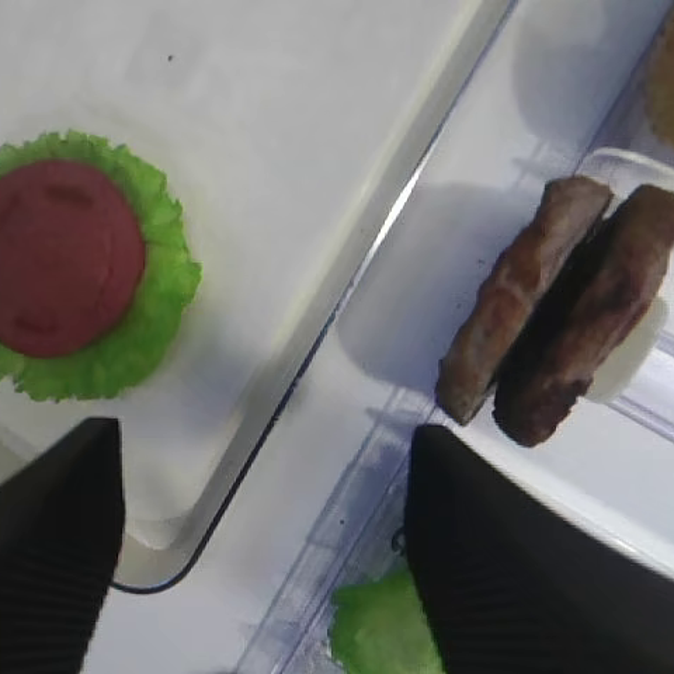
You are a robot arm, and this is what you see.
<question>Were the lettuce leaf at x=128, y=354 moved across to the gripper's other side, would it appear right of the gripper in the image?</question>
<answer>yes</answer>
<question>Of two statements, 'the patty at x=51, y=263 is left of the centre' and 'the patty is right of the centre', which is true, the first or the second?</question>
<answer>the first</answer>
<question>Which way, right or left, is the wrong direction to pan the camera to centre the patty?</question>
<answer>right</answer>
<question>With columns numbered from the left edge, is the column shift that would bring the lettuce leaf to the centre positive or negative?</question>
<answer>positive</answer>
